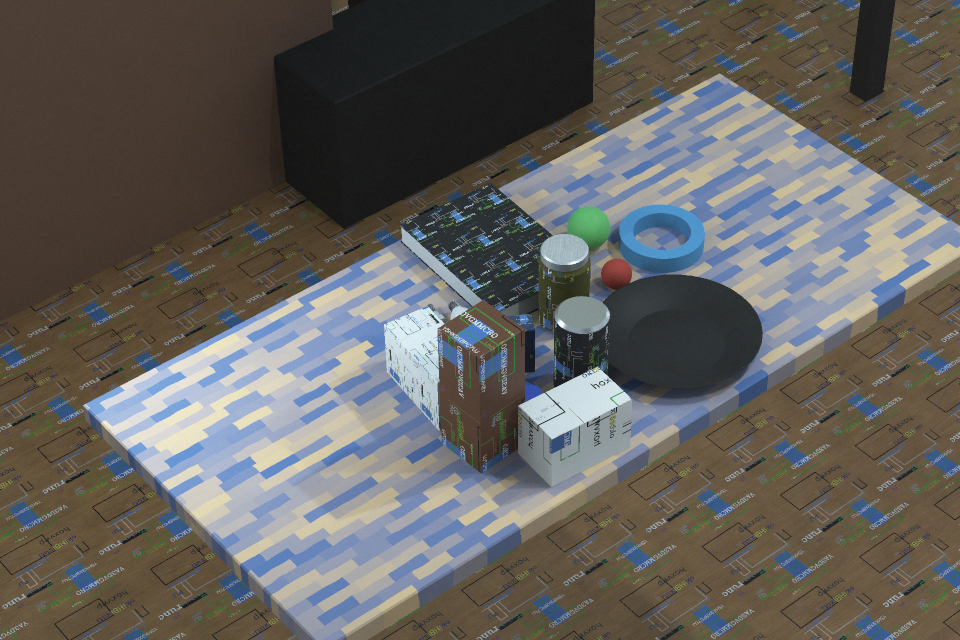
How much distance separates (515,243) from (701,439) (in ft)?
3.88

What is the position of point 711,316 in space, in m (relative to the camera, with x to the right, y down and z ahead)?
(0.293, -0.004, 2.711)

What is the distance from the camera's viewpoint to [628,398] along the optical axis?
8.184 ft

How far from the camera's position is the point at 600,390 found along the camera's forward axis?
8.220 ft

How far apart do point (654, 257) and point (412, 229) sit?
31.9cm

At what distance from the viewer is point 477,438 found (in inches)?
97.83

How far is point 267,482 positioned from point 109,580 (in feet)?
4.00

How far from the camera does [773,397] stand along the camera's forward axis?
12.960 ft

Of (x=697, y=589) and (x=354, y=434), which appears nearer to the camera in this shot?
(x=354, y=434)

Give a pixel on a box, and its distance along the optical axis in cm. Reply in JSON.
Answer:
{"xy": [481, 384], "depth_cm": 242.4}

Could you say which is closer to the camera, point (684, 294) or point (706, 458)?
point (684, 294)

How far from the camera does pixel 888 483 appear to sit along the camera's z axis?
3.78 metres

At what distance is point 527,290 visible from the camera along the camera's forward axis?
2.72 meters

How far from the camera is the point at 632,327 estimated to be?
106.29 inches

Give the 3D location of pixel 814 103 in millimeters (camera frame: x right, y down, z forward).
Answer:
(723, -468, 4628)

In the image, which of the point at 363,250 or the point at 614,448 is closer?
the point at 614,448

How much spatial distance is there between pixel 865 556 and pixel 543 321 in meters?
1.19

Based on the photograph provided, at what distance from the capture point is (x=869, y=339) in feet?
13.33
